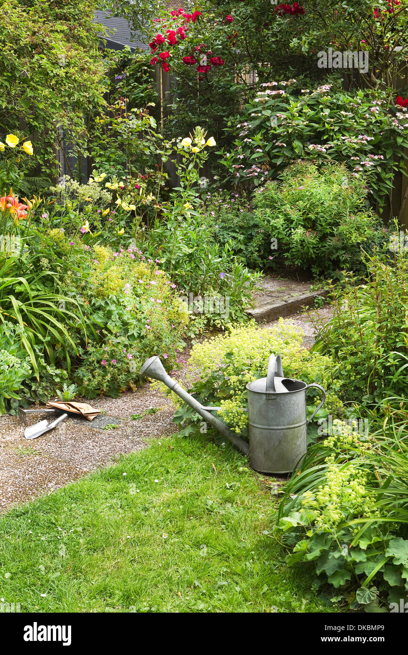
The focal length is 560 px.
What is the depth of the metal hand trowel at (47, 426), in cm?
328.1
